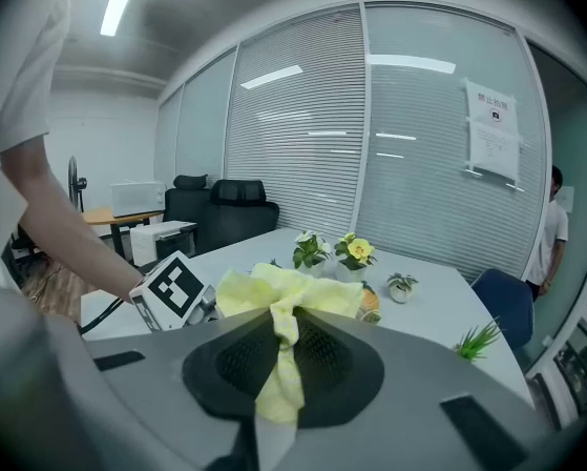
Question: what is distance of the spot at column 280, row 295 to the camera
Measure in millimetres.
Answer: 112 mm

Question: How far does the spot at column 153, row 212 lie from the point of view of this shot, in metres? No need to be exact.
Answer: 1.10 m

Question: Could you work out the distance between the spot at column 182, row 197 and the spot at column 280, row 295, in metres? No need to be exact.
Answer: 1.51 m

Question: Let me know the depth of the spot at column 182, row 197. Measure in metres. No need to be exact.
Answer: 1.20 m

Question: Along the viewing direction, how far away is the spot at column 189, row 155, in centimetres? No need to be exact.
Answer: 148 cm

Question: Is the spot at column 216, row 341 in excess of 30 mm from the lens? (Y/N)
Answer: Y

